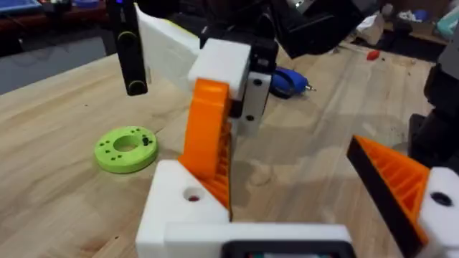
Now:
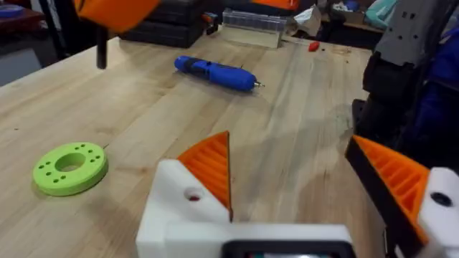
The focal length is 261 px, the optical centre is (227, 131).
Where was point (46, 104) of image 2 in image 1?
[111, 87]
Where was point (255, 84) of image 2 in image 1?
[306, 88]
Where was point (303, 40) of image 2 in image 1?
[362, 48]
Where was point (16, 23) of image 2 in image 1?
[91, 13]
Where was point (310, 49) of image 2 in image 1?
[368, 58]
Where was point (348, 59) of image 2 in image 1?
[410, 71]
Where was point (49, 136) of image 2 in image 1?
[111, 115]
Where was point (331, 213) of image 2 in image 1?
[374, 227]
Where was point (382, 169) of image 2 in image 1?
on the gripper
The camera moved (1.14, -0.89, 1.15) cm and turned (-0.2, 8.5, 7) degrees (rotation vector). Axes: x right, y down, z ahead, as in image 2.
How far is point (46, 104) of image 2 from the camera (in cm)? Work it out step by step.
Match in image 1: (111, 87)
Lens distortion: small
With the camera's turn undone = (111, 87) rotated by (0.2, -8.5, -7) degrees = (56, 101)
Parallax in x = 56 - 46 = 10 px
Pixels from centre = 56 - 227 = -171 px
Depth = (focal length * move right - pixels from centre * move ahead) / parallax = (261 * 1.14 - (-171) * 1.15) / 10 = (297.54 - (-196.65)) / 10 = 494.19 / 10 = 49.4 cm
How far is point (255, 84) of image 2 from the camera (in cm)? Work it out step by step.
Match in image 1: (306, 88)
Lens distortion: small
With the camera's turn undone = (306, 88) rotated by (0.2, -8.5, -7) degrees = (260, 82)
Parallax in x = 260 - 255 = 5 px, too small to triangulate
Depth by eye ~ 58.3 cm
